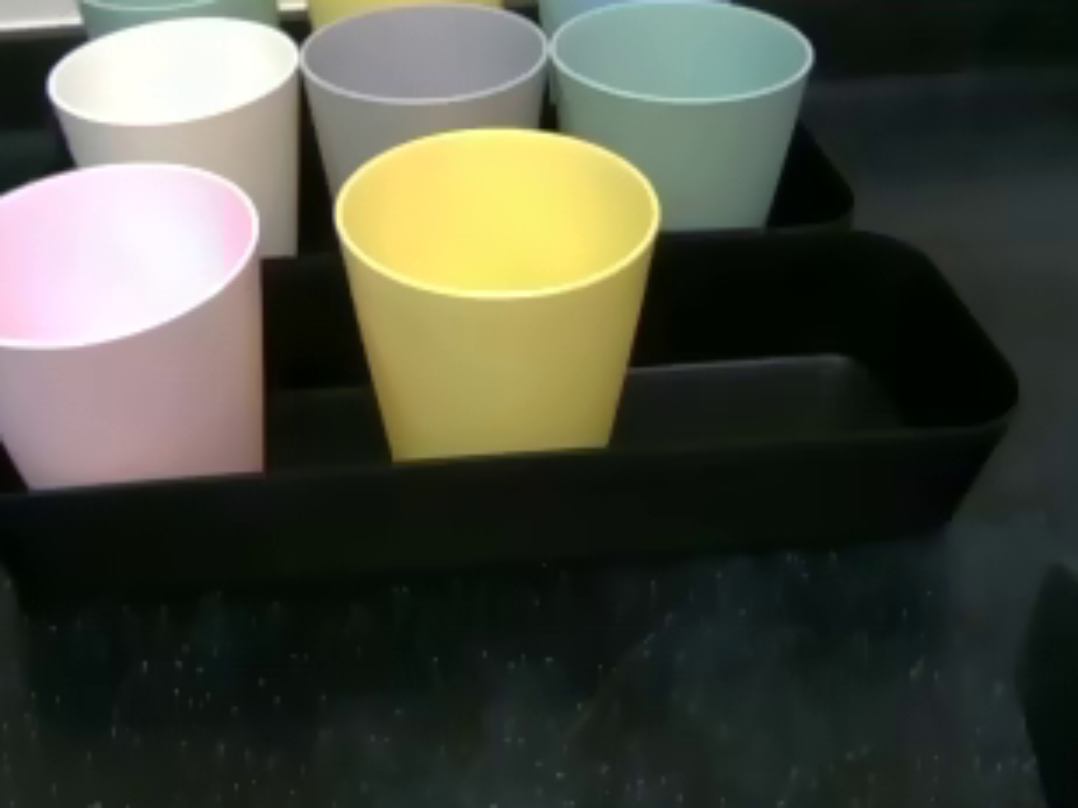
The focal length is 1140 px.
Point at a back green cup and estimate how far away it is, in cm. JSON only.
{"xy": [677, 68], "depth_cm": 37.0}
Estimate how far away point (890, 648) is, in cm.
26.3
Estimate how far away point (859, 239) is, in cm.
32.4
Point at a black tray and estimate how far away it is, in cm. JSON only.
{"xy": [817, 400], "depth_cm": 33.4}
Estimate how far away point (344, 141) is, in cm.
33.5
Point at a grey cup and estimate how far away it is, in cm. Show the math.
Position in the image: (414, 68)
Edges: (314, 114), (543, 39)
Apparent size = √((543 − 314)² + (114 − 39)²) = 241 px
Physical size ≈ 7.6 cm
Distance = focal length × physical size / apparent size = 1140 × 7.6 / 241 = 36.0 cm
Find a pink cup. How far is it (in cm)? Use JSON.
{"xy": [92, 274], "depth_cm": 29.2}
